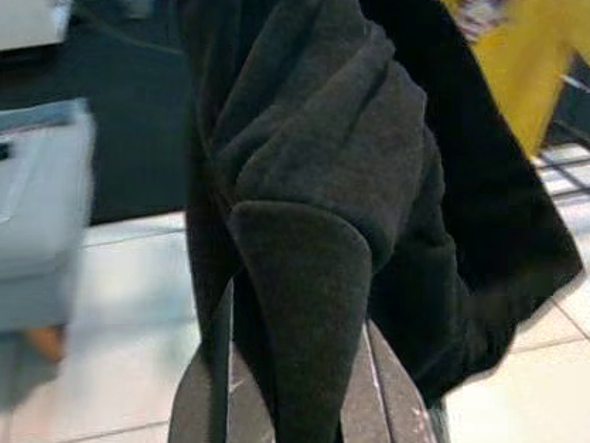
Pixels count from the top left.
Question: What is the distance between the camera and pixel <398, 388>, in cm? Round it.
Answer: I'd say 7 cm.

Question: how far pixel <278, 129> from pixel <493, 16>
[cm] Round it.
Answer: approx 105 cm

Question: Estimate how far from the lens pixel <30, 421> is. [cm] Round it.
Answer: 95 cm or so.

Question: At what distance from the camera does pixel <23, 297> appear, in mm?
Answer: About 898 mm from the camera.

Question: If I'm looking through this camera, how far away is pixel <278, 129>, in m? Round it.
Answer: 0.10 m or so.

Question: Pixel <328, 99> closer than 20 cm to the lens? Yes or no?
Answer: yes

